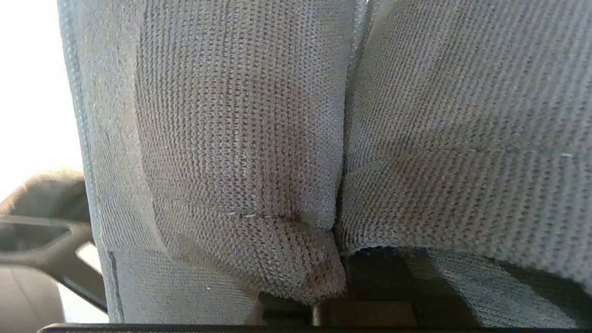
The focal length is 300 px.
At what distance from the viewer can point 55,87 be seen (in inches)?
17.34

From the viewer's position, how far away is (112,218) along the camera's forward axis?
0.104 metres

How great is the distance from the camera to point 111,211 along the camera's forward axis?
0.104 metres

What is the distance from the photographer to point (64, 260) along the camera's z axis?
27.8 centimetres

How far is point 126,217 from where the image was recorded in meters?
0.104

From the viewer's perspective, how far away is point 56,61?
16.91 inches
